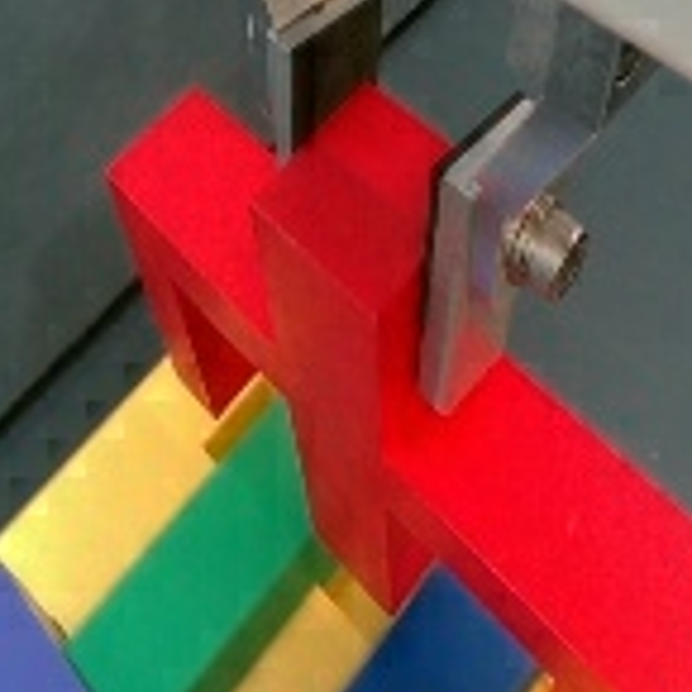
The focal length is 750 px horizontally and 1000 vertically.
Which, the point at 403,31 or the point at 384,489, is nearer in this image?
the point at 384,489

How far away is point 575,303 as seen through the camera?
0.370m

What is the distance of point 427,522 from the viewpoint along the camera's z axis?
0.471ft

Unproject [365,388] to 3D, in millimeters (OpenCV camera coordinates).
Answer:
(3, 6, 134)

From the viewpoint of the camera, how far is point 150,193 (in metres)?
0.181

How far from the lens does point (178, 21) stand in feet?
1.299

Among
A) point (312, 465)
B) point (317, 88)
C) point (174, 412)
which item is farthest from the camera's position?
point (174, 412)

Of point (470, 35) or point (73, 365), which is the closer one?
point (73, 365)

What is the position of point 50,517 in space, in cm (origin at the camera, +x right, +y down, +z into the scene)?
(-11.1, 4.8, 27.4)

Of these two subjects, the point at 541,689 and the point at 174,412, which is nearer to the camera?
the point at 541,689

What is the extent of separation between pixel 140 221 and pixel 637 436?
24.1 centimetres

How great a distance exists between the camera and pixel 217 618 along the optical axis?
223 millimetres

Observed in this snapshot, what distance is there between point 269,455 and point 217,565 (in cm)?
3.3

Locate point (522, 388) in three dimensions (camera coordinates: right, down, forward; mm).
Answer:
(35, 7, 148)

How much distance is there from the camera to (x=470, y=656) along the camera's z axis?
213mm

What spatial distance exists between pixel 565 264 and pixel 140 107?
320 mm

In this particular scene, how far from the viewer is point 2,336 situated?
1.160ft

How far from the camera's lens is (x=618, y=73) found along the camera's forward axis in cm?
9.8

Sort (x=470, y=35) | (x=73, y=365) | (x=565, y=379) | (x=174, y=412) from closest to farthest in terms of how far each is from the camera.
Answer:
1. (x=174, y=412)
2. (x=565, y=379)
3. (x=73, y=365)
4. (x=470, y=35)

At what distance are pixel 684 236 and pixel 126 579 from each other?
11.87 inches

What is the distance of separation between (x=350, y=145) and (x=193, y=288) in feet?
0.198

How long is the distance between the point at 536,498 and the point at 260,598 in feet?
0.376

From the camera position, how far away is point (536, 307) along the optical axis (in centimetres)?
37.0
